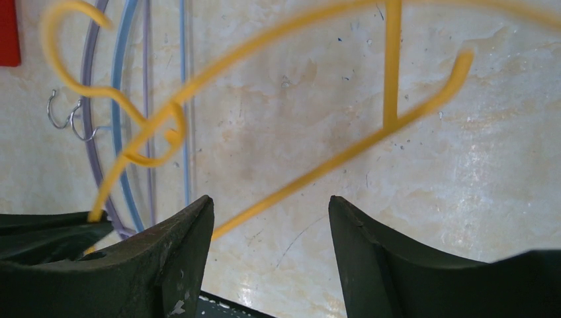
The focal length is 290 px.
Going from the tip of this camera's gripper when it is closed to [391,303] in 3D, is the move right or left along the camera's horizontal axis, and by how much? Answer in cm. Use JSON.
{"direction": "right", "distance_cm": 3.2}

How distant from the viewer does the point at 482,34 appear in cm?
21.2

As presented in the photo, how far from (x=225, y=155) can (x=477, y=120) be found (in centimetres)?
23.9

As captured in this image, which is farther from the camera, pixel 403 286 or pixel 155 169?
pixel 155 169

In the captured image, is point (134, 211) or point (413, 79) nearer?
point (413, 79)

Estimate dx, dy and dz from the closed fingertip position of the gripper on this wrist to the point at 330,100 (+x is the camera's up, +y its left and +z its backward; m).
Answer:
(0.076, -0.050, -0.116)

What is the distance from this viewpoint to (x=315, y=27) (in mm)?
257

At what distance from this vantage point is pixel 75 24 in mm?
371

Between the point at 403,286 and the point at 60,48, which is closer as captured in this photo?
the point at 403,286

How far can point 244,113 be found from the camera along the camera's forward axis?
30.1 centimetres

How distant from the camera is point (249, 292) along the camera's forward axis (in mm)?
343

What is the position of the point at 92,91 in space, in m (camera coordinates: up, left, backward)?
(0.093, 0.255, -0.383)

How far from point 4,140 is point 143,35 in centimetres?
36.9

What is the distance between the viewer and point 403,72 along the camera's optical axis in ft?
0.778

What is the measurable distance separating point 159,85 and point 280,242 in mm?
229

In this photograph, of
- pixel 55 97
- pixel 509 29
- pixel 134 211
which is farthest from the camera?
pixel 55 97

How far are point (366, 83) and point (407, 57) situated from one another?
0.124ft

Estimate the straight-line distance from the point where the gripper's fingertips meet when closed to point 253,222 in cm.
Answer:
18.2

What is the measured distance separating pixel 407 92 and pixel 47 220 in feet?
0.992

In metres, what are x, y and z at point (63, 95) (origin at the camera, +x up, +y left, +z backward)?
(0.095, 0.314, -0.407)

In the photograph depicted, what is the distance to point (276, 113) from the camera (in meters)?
0.287

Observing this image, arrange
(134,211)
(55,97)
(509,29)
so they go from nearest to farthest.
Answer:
(509,29) → (134,211) → (55,97)

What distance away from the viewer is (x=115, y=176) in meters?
0.397

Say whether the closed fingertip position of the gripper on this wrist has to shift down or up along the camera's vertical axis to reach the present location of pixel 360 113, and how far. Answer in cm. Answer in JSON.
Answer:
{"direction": "up", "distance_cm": 6.3}

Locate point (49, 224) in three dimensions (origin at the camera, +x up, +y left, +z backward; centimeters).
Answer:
(-4.8, 17.5, -21.4)

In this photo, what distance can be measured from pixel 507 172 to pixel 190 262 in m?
0.243

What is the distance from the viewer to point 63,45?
387 mm
